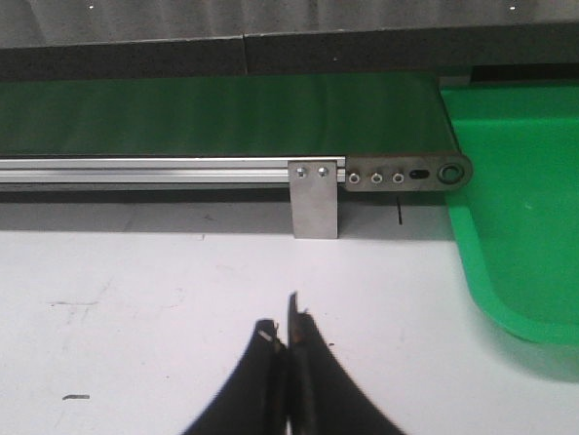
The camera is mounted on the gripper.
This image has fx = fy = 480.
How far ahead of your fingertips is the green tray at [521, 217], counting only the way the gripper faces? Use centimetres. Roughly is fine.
25 cm along the approach axis.
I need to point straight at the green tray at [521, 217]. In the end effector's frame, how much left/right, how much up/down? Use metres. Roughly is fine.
Go 0.18 m to the right and 0.05 m down.
